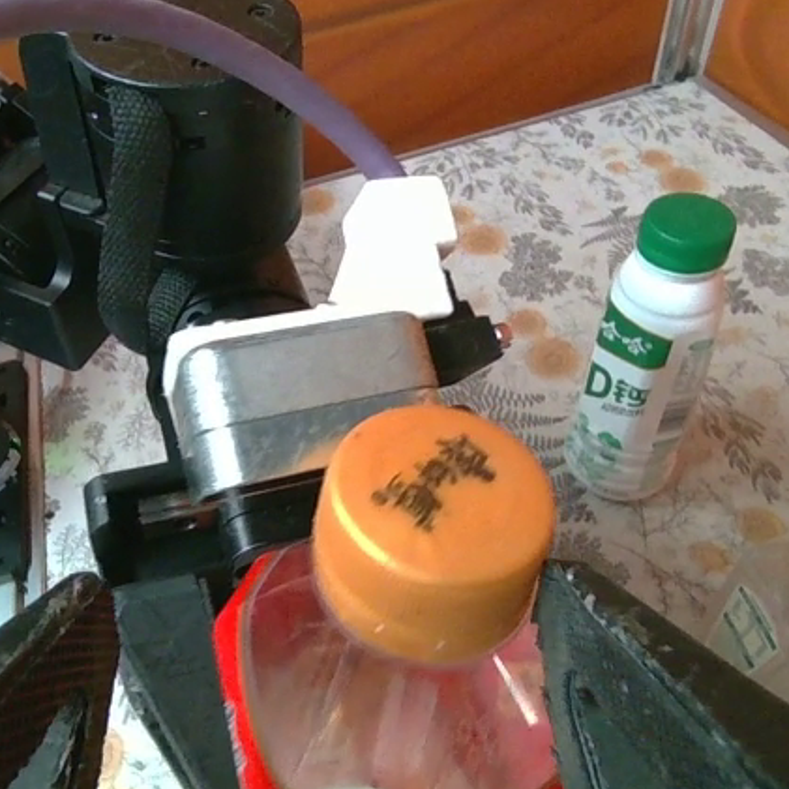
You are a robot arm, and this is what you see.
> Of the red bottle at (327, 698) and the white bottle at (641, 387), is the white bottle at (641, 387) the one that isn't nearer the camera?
yes
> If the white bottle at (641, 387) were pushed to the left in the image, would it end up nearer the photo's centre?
yes
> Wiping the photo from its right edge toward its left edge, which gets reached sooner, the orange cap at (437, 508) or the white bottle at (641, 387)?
the white bottle
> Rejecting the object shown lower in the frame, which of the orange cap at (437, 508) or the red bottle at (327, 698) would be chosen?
the orange cap
